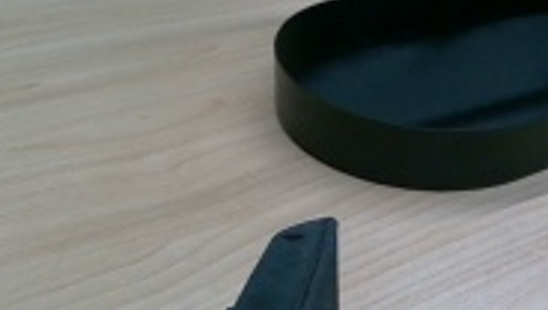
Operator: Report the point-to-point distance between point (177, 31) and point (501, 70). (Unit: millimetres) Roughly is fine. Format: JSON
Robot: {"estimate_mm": 198}
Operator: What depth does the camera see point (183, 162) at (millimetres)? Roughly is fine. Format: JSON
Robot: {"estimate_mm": 301}
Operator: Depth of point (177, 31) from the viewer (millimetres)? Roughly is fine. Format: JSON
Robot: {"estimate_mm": 423}
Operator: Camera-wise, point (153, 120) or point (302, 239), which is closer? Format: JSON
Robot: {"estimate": "point (302, 239)"}
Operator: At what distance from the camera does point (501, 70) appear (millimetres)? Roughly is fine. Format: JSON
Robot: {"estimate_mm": 370}
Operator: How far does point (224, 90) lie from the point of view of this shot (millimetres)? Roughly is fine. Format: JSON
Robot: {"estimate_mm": 359}
